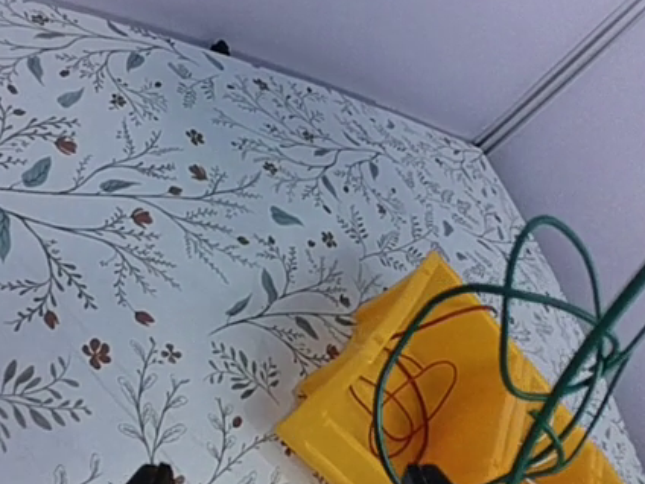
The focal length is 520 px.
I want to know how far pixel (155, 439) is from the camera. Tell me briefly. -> The z-distance from the camera to pixel (155, 439) is 25.3 cm.
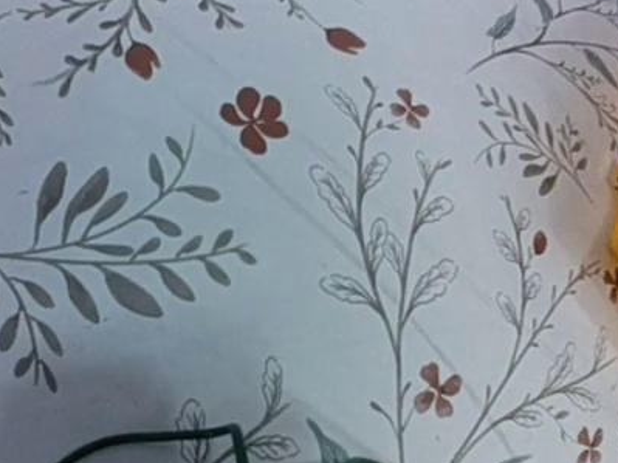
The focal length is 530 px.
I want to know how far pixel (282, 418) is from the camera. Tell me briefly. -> The z-distance from the camera to pixel (282, 418) is 10.7 cm.
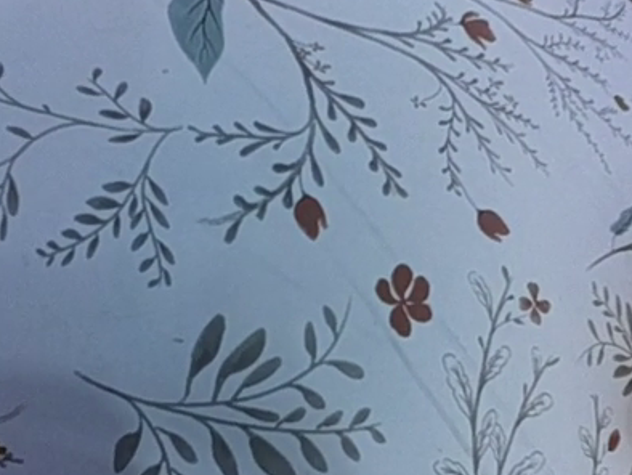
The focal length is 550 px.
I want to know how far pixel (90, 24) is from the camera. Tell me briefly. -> The z-distance from the camera to pixel (90, 24) is 12.2 cm.
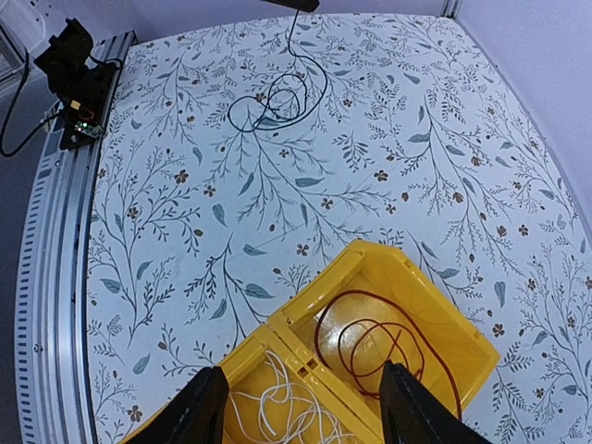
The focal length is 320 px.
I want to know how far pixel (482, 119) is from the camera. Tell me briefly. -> The z-distance from the camera to pixel (482, 119) is 42.4 cm.
